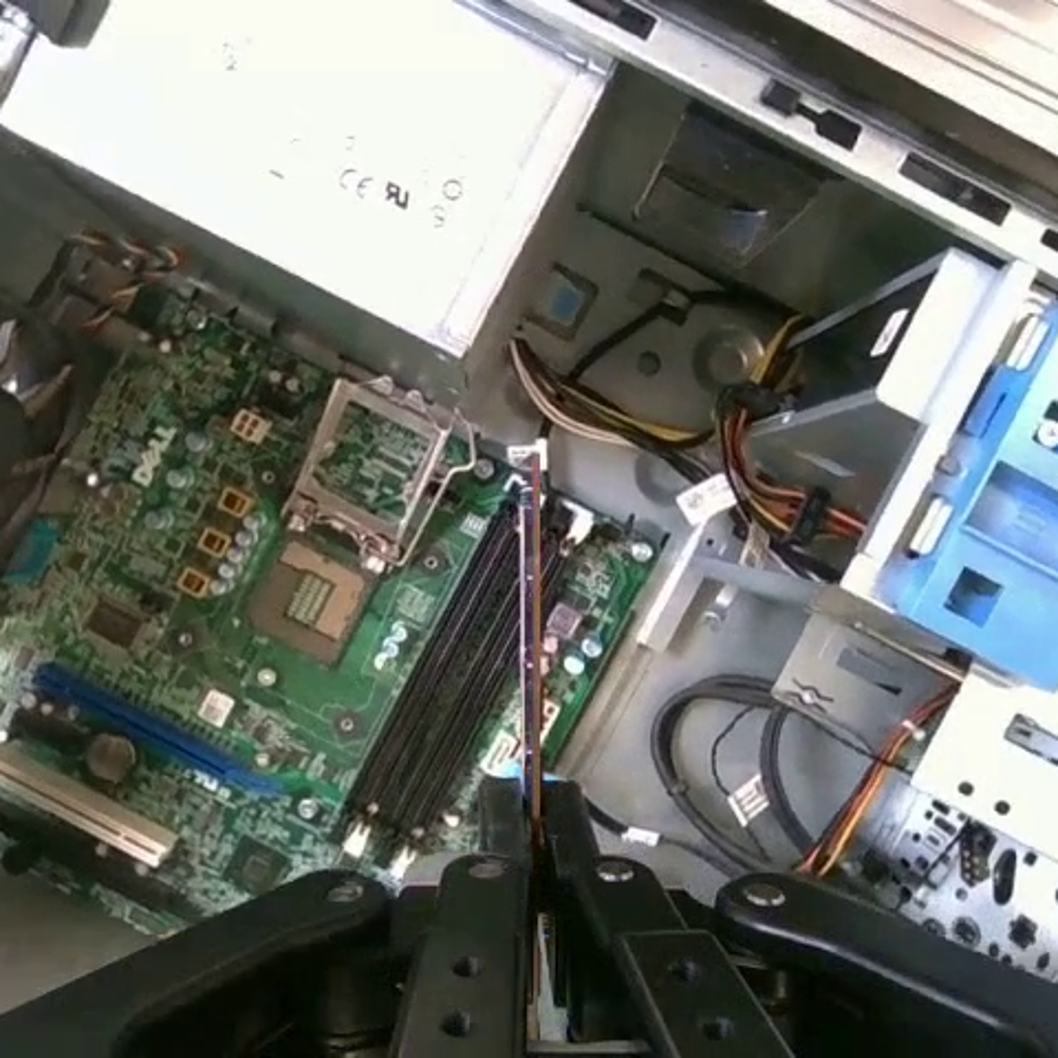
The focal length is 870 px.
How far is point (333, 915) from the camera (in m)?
0.103
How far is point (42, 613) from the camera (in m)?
0.359
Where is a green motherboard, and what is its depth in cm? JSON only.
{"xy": [252, 633], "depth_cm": 35.7}
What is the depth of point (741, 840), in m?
0.361
